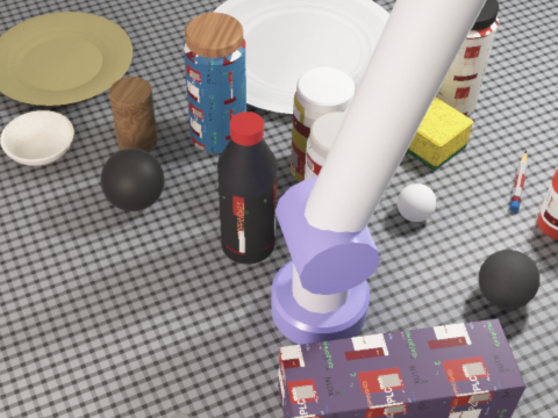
<question>Depth estimate for the cylinder at (134, 113), please. Tell me briefly.</question>
<answer>Close to 93 cm.</answer>
<question>From the camera's point of view, which is nearer: the surface at (412, 317) or the plate at (59, 58)? Tell me briefly.</question>
<answer>The surface at (412, 317) is nearer.</answer>
<question>What is the distance between the box at (398, 386) and the ball at (131, 179), measured point to point? Tell me briefly.</question>
<answer>roughly 34 cm</answer>
<question>Would you say the ball at (131, 179) is behind the box at (398, 386), depth-wise, from the camera's view?</question>
<answer>yes</answer>
<question>depth of the surface at (221, 119)
Tell me briefly.</question>
<answer>About 93 cm from the camera.</answer>
<question>the depth at the surface at (378, 311)? Tell me briefly.</question>
<answer>84 cm.</answer>
